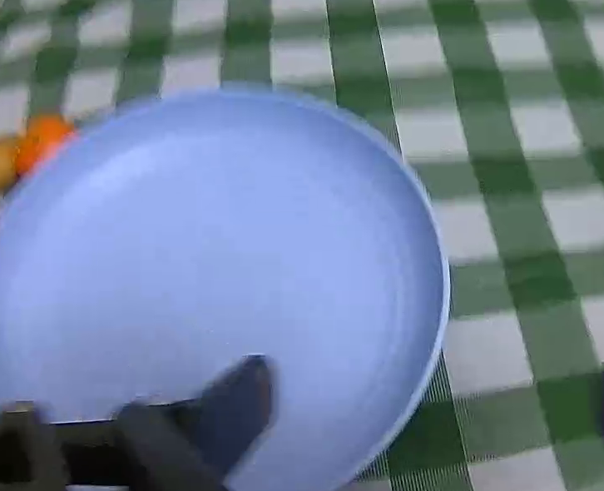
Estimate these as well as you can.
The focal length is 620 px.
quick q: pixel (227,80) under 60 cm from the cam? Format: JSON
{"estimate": true}
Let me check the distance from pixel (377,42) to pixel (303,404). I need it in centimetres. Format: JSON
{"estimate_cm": 21.6}
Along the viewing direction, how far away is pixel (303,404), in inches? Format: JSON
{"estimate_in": 8.6}
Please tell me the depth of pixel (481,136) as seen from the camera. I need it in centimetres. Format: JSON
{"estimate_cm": 29.9}
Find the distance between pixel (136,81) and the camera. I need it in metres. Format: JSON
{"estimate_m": 0.346}
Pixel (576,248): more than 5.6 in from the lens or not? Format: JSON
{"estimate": true}
